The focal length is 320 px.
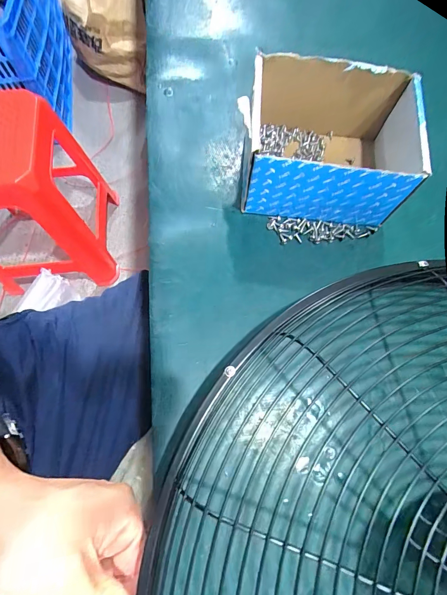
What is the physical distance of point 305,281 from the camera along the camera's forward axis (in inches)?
10.87

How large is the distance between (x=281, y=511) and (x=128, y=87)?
1438 millimetres

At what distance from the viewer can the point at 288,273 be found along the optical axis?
280mm

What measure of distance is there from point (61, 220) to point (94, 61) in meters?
0.81

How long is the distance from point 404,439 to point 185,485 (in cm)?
16.7

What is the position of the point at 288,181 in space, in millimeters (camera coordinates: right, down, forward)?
(50, -89, 246)

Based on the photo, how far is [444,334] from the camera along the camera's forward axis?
10.68 inches

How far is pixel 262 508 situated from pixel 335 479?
5.6 cm

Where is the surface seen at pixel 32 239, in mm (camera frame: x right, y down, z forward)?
(-644, -197, 1083)

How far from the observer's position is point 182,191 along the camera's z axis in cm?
30.5

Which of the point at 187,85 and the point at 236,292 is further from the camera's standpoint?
the point at 187,85

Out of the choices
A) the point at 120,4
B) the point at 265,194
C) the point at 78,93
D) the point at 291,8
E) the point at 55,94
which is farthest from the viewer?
the point at 78,93

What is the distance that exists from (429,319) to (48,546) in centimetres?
30.9

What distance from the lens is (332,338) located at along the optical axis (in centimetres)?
26.7

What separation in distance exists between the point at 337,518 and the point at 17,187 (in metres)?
0.78

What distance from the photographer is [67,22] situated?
1147 mm

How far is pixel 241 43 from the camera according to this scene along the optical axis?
0.36m

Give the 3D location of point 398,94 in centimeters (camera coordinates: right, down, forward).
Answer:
(14.8, -17.2, 27.1)

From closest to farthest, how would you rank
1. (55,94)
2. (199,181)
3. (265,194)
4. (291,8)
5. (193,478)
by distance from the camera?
(193,478) < (265,194) < (199,181) < (291,8) < (55,94)

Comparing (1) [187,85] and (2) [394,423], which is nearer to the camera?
(2) [394,423]

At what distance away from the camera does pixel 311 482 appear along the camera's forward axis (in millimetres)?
228

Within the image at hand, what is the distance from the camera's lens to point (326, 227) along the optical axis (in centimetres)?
28.8

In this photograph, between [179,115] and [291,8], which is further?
[291,8]
